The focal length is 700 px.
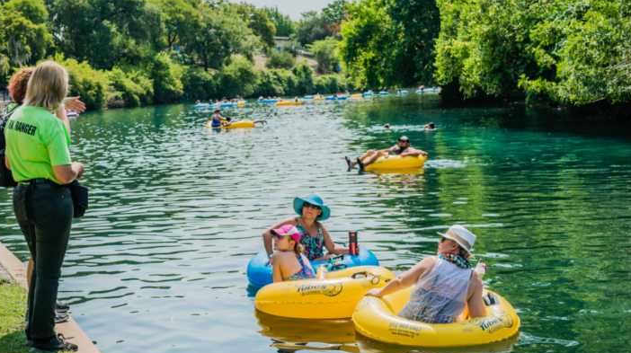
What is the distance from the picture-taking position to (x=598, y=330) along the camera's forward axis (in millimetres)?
6808

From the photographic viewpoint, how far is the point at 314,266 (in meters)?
8.70

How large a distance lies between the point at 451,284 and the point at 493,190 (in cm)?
893

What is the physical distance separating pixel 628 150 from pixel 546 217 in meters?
10.2

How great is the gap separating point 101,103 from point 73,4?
1308 centimetres

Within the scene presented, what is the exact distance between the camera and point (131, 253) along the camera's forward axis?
10.2m

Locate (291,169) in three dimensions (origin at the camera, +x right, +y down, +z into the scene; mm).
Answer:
(-683, -207, 19775)

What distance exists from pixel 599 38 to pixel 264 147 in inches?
477

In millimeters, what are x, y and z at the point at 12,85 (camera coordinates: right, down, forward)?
(-2524, -754, 5652)

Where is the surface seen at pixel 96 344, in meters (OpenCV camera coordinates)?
(-2.12, 1.63, 6.70)

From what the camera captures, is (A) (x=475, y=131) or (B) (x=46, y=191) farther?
(A) (x=475, y=131)

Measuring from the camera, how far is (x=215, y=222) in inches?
492

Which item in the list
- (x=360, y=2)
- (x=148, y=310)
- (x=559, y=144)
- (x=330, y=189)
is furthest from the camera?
(x=360, y=2)

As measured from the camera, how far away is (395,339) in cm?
660

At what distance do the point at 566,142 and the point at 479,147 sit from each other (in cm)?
291

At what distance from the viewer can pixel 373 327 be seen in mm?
6786

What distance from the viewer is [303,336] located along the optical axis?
7097 mm

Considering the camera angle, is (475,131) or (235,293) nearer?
(235,293)

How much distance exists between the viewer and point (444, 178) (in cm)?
1730

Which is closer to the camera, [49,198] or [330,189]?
[49,198]

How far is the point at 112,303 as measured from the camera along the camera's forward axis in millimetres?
7935

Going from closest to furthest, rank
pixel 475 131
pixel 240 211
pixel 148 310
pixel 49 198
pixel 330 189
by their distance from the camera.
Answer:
pixel 49 198
pixel 148 310
pixel 240 211
pixel 330 189
pixel 475 131

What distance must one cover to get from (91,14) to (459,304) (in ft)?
247
